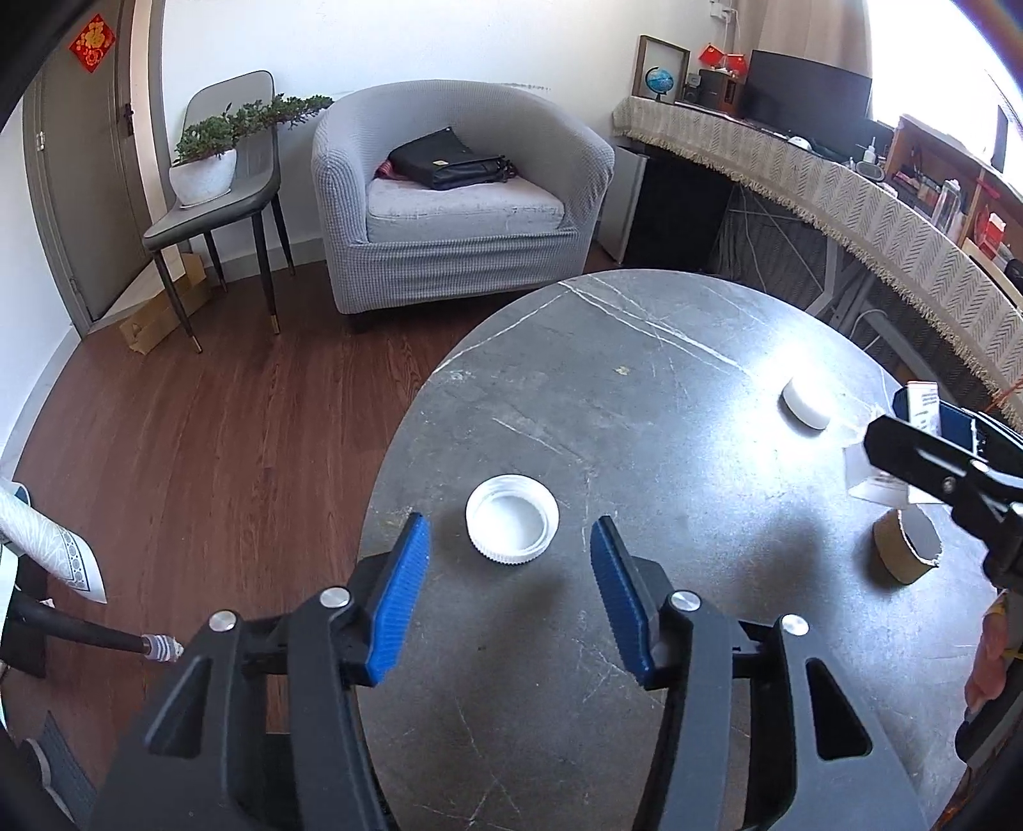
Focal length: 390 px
Tell me the width of the upturned cap at pixel column 513, row 528 in the real world. Round it.
3 centimeters
what depth is the upturned cap at pixel column 513, row 528 at
Round it.
13 centimeters
